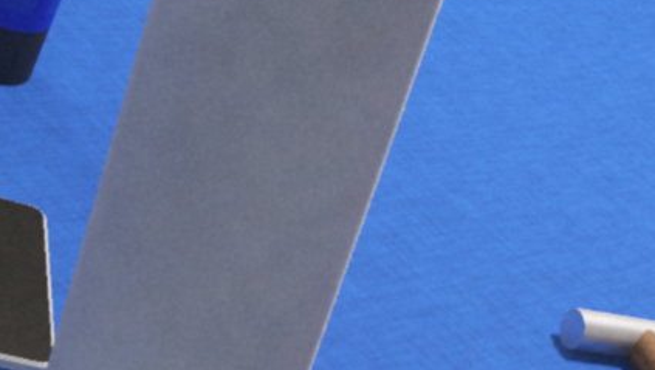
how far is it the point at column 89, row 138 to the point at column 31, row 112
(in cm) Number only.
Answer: 3.8
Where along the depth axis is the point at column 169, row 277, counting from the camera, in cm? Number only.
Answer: 34.8
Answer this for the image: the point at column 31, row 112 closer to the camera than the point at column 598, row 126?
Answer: Yes.
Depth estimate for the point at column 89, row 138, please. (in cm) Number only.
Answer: 109.3
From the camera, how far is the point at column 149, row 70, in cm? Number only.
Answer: 34.3
